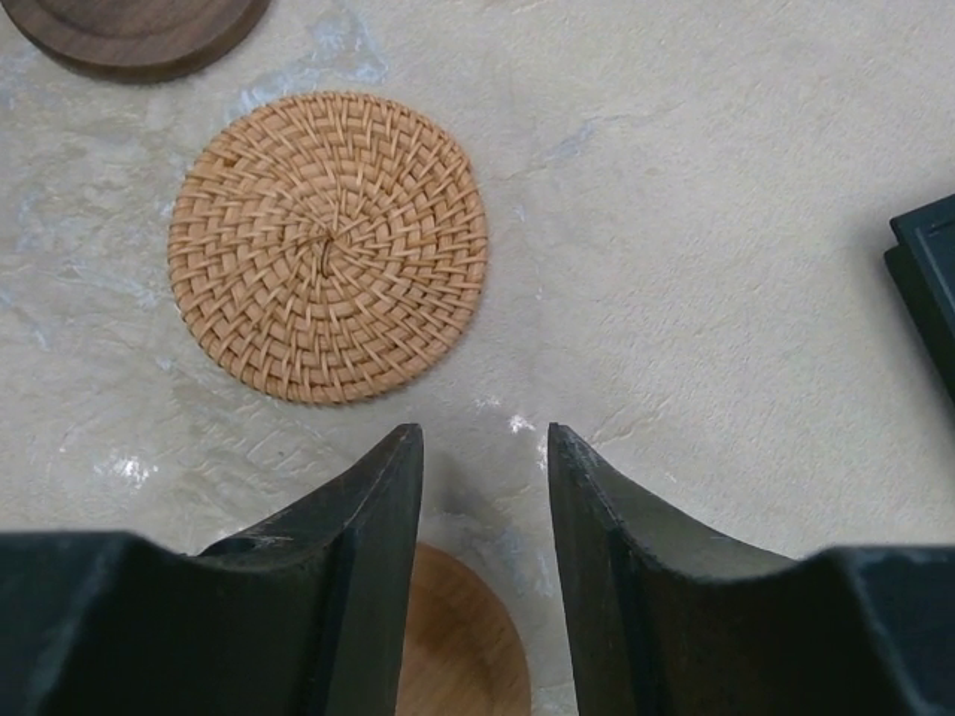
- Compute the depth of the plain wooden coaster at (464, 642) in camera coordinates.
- Approx. 6.5 inches.
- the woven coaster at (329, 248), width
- Approx. 3.8 inches.
